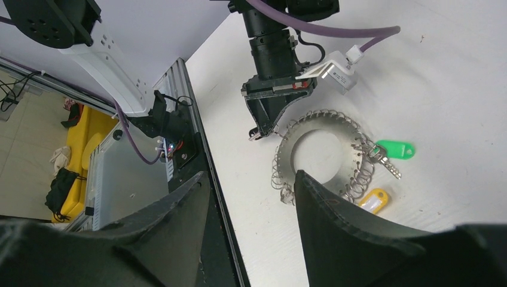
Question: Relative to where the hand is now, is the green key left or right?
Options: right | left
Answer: right

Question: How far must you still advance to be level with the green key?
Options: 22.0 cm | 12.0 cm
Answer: 12.0 cm

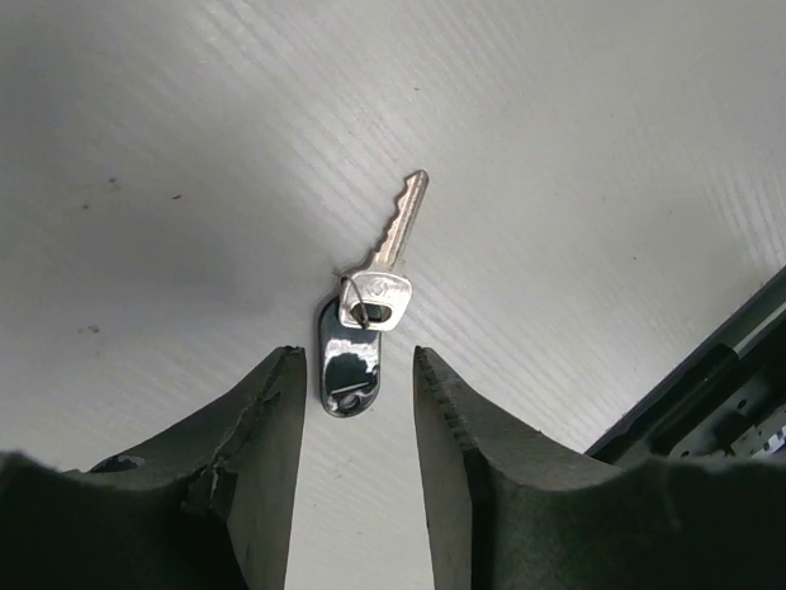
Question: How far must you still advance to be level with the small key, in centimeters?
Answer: 2.9 cm.

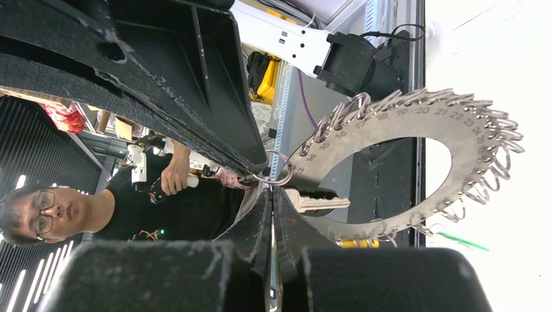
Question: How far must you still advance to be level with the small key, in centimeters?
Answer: 0.6 cm.

